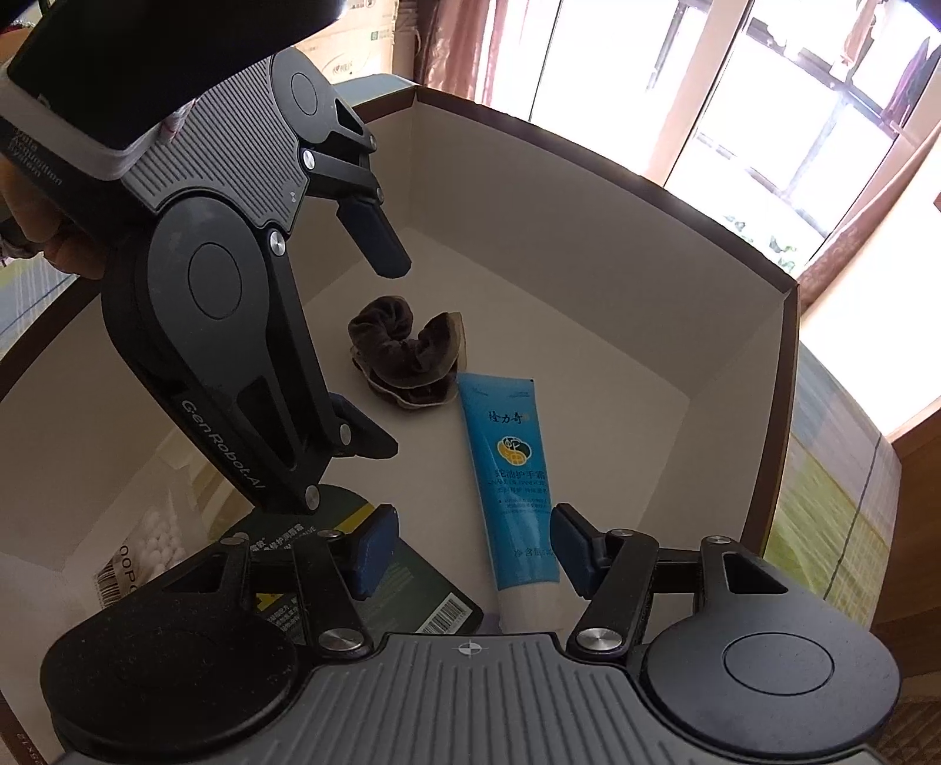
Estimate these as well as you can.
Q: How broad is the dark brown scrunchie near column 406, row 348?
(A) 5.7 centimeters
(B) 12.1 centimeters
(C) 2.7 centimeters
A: (A) 5.7 centimeters
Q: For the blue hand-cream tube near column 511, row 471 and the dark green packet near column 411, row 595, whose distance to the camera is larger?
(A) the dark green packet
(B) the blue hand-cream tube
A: (B) the blue hand-cream tube
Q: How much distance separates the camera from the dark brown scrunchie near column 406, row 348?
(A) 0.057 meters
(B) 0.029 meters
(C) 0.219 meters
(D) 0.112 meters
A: (C) 0.219 meters
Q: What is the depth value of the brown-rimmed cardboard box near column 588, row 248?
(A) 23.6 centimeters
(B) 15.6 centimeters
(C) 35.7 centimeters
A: (A) 23.6 centimeters
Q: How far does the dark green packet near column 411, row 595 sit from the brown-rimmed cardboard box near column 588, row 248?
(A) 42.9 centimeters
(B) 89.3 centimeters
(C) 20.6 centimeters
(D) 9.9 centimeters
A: (C) 20.6 centimeters
